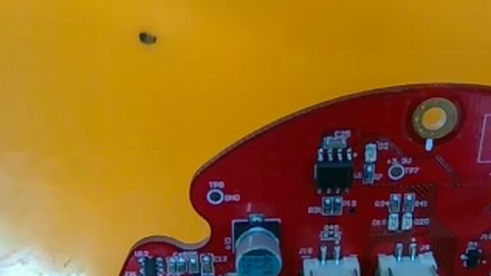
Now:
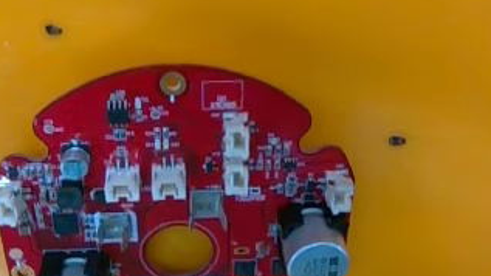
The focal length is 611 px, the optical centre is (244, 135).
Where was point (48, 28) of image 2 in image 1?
[142, 34]
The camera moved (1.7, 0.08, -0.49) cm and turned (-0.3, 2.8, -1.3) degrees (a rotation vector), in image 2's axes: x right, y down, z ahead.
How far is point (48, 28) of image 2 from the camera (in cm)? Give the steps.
In image 1: (142, 34)
Lens distortion: small
Without the rotation = (142, 34) rotated by (0.3, -2.8, 1.3) degrees = (113, 27)
Parallax in x = 113 - 48 = 65 px
Pixels from centre = 113 - 244 = -131 px
Depth = (focal length * move right - pixels from centre * move ahead) / parallax = (611 * 1.7 - (-131) * (-0.49)) / 65 = (1038.7 - 64.19) / 65 = 974.51 / 65 = 15.0 cm
